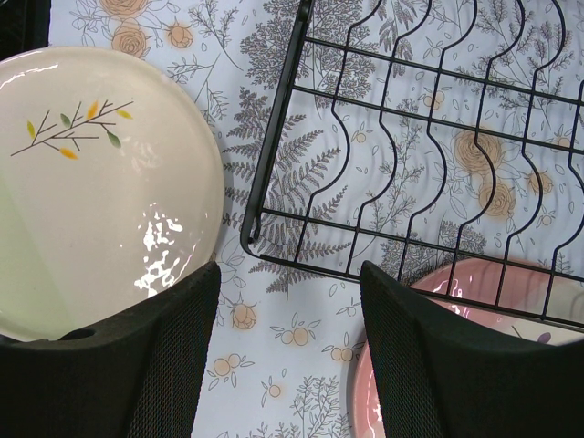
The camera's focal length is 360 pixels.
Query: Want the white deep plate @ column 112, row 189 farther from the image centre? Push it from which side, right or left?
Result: right
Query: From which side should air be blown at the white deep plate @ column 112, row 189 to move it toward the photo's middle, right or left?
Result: left
